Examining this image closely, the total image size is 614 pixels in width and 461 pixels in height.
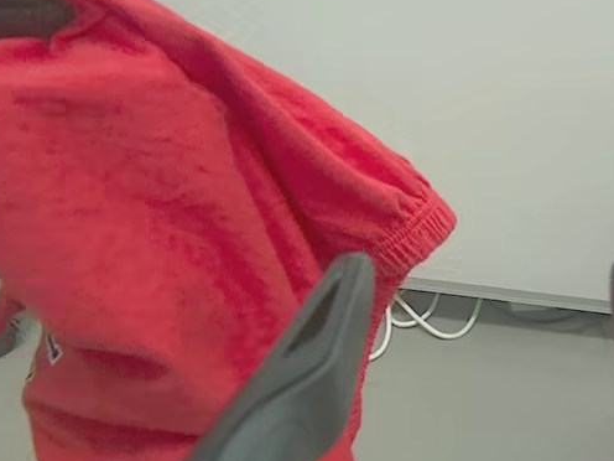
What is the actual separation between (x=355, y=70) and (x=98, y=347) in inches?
23.16

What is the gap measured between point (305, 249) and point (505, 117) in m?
0.547

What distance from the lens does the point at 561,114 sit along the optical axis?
0.620 metres

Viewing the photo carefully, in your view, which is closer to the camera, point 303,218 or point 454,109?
point 303,218

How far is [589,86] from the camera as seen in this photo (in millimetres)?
592

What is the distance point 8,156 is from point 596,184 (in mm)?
627

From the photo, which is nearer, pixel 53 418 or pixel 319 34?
pixel 53 418

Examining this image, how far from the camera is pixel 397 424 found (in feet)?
2.315

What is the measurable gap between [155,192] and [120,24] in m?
0.040

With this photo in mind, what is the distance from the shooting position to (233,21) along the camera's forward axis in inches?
28.83

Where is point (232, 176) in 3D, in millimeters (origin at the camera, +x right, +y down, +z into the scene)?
(-17, -13, 157)

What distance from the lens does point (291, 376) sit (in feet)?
0.273

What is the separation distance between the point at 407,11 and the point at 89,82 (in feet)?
1.800

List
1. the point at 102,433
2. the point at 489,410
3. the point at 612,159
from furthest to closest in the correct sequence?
the point at 489,410, the point at 612,159, the point at 102,433

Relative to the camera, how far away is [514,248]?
28.68 inches

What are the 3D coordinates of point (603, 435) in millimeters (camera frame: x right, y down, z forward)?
(329, 237, 630)

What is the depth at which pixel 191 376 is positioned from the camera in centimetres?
15.8

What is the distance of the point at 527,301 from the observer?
29.98 inches

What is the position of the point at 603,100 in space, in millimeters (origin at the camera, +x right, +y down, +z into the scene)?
(308, -142, 593)

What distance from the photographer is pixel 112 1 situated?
0.158 m

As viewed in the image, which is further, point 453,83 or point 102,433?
point 453,83

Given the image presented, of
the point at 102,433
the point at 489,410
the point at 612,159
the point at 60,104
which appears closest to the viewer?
the point at 60,104

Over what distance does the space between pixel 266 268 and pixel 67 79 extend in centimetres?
5.8
